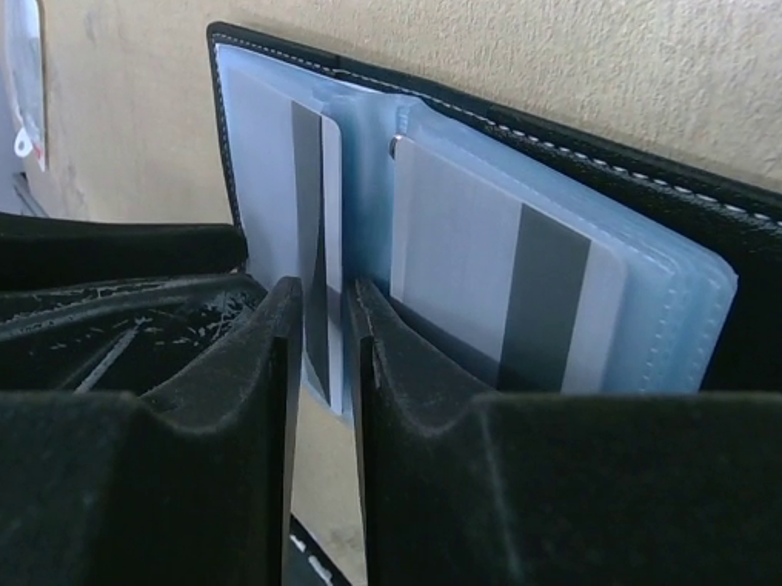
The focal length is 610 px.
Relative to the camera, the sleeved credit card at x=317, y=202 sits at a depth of 14 centimetres.
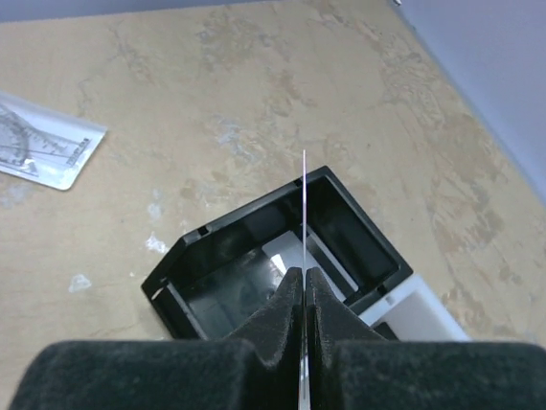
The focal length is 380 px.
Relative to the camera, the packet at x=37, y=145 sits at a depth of 36 centimetres.
